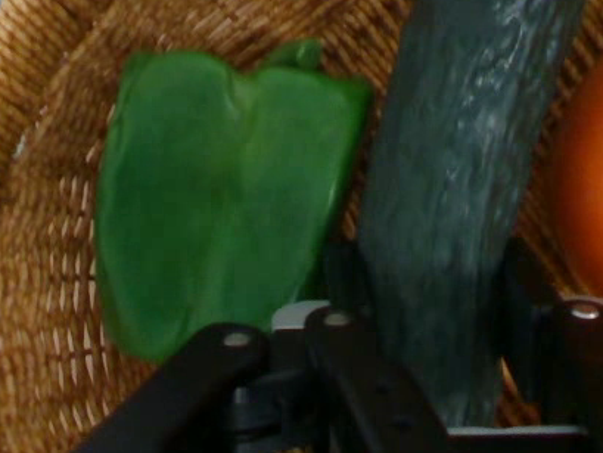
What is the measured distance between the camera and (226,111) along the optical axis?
198mm

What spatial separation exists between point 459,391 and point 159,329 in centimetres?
7.0

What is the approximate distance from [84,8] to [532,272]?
0.382 feet

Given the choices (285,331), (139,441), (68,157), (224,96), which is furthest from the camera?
(68,157)

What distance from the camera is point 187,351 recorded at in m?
0.14

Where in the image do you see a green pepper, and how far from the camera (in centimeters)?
[217, 191], 20.0 centimeters

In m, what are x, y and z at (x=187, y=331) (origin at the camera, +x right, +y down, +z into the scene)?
(-0.026, 0.024, 0.204)

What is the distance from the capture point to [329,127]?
198mm

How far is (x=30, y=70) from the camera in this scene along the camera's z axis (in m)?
0.20

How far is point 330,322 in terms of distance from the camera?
0.14m

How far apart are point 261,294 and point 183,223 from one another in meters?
0.02

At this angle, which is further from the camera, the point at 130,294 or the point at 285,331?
the point at 130,294

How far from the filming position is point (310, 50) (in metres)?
0.21

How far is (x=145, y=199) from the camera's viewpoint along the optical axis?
7.93 inches

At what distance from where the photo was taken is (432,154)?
0.17 meters

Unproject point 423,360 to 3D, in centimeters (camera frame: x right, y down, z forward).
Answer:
(2.4, 2.6, 17.6)

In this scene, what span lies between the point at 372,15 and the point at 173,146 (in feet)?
0.26

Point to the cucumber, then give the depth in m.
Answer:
(479, 130), 0.169 m

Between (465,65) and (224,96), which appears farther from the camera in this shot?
(224,96)
